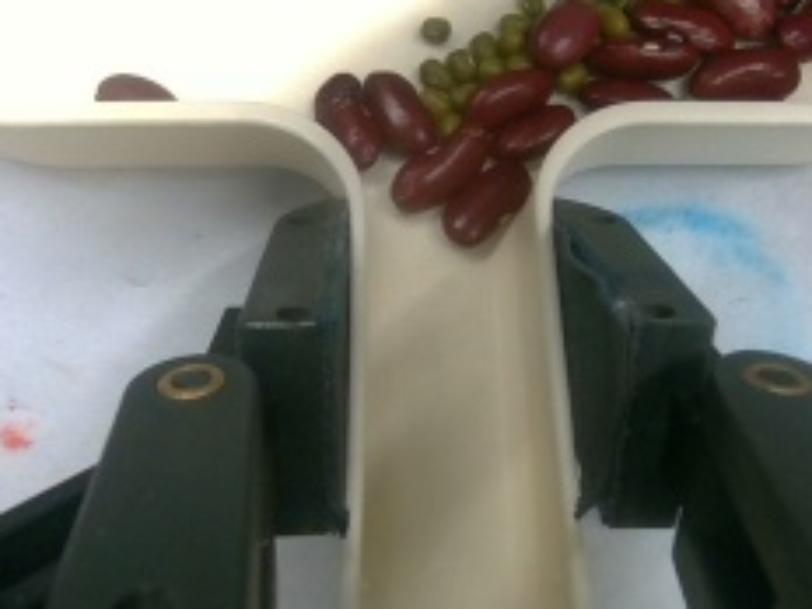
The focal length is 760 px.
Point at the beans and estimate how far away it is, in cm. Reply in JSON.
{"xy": [575, 54], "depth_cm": 10.5}
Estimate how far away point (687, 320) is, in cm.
6.7
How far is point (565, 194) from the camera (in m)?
0.115
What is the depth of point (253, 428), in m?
0.059
